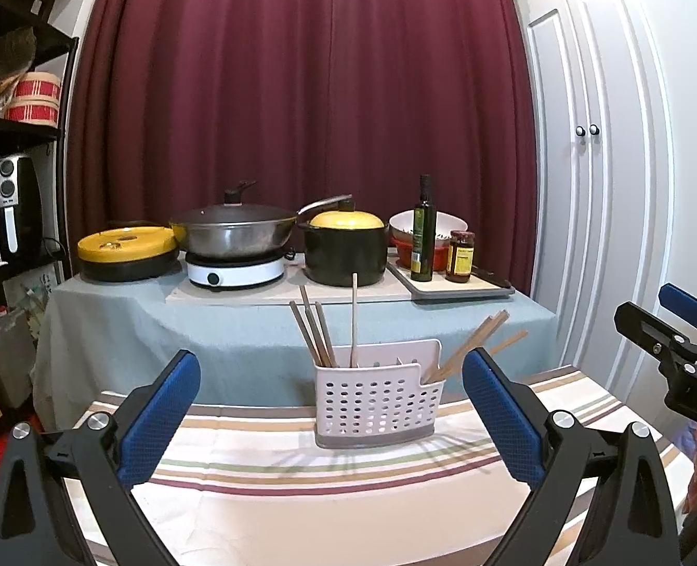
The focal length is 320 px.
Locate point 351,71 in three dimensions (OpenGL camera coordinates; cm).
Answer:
(1.9, 72.3, -92.7)

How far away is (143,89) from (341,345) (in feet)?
3.61

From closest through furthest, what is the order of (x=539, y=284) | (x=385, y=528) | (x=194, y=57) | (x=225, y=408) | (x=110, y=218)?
1. (x=385, y=528)
2. (x=225, y=408)
3. (x=194, y=57)
4. (x=110, y=218)
5. (x=539, y=284)

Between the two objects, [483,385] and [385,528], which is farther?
[385,528]

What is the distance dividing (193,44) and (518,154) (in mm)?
1224

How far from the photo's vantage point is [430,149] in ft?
3.49

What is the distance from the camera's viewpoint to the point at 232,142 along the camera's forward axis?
0.98m

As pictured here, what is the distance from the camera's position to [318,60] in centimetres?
91.0

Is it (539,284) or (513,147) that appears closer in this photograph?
(513,147)

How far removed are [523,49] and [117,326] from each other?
1.56 m

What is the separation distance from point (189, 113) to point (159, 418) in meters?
1.13

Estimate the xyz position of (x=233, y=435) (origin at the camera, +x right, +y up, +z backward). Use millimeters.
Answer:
(-176, -240, -436)

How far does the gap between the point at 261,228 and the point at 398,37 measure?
0.91 metres

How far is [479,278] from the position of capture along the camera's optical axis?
0.84 meters

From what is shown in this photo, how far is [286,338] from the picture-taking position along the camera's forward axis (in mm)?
626

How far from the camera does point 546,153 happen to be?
1.01 m

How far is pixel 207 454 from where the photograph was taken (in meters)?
0.39

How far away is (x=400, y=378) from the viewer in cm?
40.6

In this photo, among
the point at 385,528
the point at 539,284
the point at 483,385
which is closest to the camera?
the point at 483,385

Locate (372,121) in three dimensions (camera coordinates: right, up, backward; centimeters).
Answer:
(8.7, 55.0, -99.7)

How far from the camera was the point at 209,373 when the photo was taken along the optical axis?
595 millimetres

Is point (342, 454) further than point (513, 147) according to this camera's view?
No
